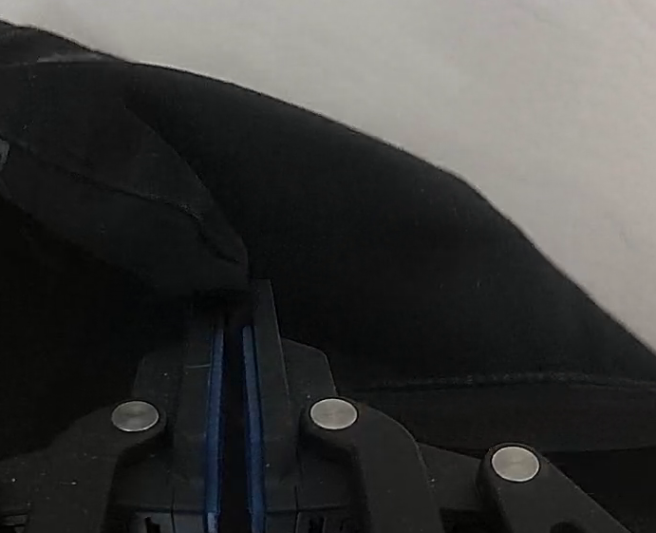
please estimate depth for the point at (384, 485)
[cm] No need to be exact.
7 cm
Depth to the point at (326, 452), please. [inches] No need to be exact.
3 in
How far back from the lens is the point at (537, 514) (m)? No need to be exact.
0.07 m
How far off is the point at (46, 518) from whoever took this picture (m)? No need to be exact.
0.06 m
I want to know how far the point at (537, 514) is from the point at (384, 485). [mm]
20 mm
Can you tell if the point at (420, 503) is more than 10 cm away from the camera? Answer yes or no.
no
